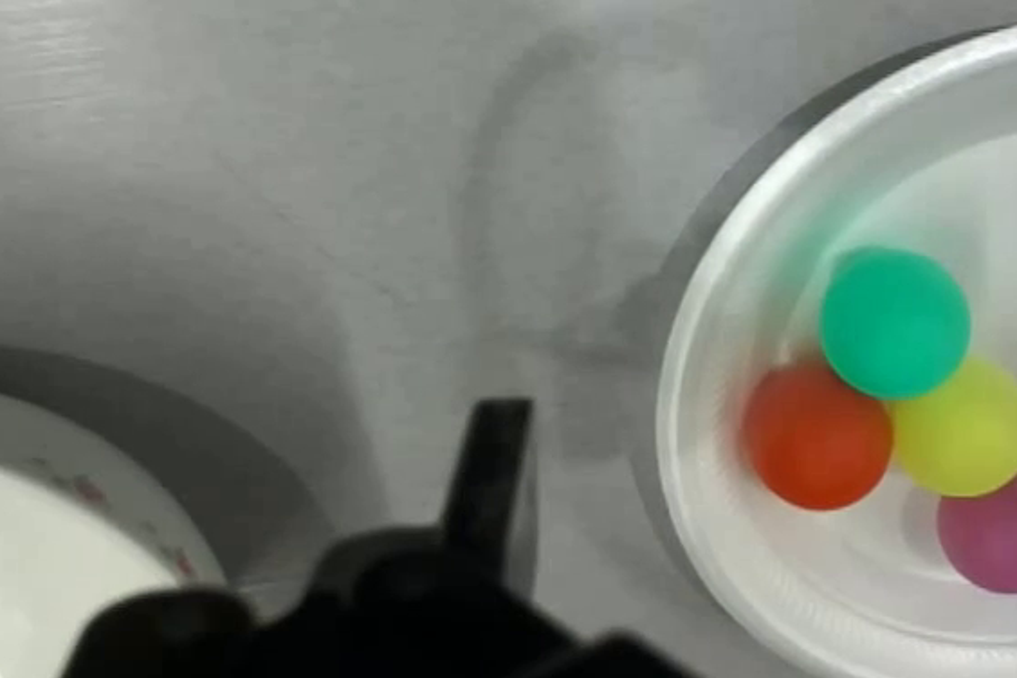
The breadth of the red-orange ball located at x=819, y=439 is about 4.1 cm.
